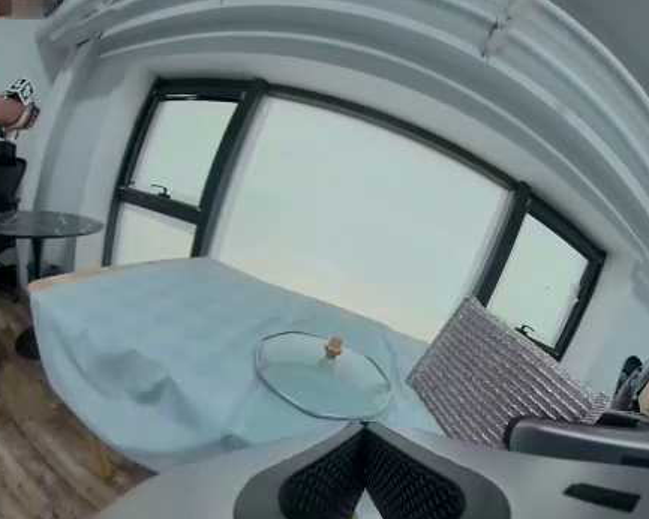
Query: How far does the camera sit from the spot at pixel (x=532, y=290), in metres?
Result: Approx. 1.102 metres
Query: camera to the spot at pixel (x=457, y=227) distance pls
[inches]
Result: Approx. 47.8 inches
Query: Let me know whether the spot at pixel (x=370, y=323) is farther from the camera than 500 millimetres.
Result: Yep
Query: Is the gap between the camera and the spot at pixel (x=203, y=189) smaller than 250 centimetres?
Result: Yep
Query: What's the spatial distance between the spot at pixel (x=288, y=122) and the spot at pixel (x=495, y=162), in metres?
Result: Approx. 1.238 metres
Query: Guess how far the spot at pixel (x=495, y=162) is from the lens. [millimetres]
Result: Approx. 1073 millimetres
